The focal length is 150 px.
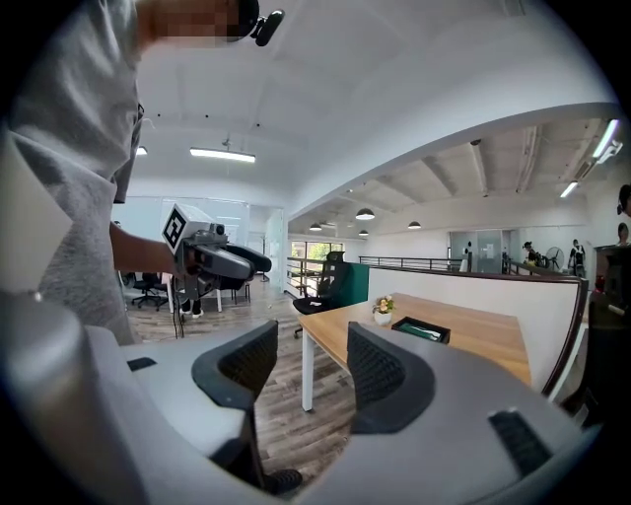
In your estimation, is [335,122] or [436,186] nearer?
[335,122]

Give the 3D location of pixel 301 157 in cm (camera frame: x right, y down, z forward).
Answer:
(-40.4, -238.7, 351.2)

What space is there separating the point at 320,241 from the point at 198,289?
21.478 ft

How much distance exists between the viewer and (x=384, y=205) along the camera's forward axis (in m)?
6.060

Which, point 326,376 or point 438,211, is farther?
point 438,211

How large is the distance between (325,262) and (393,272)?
1131 millimetres

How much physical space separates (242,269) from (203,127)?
3.947m

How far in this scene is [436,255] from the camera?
516.4 centimetres

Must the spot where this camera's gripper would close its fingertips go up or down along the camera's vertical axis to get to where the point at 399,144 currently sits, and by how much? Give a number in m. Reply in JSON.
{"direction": "up", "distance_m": 1.172}

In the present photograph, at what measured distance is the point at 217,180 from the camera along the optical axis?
10.288 ft

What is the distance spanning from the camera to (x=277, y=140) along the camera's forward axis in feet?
9.552

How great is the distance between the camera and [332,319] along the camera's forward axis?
78.7 cm

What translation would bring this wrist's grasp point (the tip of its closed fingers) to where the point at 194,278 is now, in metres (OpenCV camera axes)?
(-0.206, -0.001, 0.108)

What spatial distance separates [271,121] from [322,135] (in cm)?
110.1

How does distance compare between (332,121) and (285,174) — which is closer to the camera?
(332,121)

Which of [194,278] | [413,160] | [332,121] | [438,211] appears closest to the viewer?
[194,278]

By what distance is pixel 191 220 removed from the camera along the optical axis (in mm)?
201

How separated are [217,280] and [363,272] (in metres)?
1.690

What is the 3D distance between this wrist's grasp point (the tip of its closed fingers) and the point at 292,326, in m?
2.306

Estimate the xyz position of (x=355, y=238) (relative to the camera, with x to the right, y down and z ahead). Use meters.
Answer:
(1.975, -0.548, 7.443)

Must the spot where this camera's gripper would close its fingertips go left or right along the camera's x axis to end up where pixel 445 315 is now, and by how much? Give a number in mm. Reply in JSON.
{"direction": "right", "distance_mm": 811}

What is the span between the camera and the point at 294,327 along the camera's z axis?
2069mm

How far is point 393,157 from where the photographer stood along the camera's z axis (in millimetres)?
1356

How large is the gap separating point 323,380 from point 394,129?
8.758ft

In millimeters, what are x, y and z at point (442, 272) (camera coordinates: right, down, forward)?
(986, 187, 961)

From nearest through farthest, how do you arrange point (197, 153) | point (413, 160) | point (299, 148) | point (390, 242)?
1. point (413, 160)
2. point (197, 153)
3. point (299, 148)
4. point (390, 242)

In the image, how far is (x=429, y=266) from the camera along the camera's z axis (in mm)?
5399
